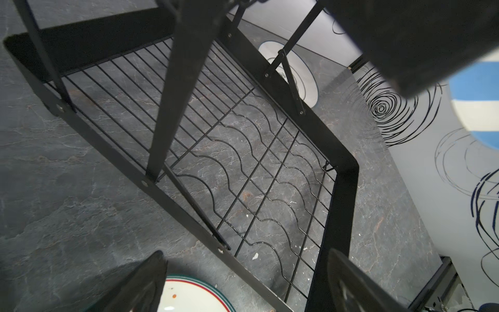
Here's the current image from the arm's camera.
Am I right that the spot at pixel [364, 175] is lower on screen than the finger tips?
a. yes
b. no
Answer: b.
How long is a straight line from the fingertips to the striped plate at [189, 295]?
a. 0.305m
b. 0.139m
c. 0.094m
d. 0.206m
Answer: b.
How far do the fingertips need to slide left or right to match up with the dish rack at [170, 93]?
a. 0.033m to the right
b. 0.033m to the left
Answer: b.
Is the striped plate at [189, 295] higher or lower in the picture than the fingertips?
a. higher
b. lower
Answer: b.
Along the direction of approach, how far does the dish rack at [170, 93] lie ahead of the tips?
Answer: 0.015m.
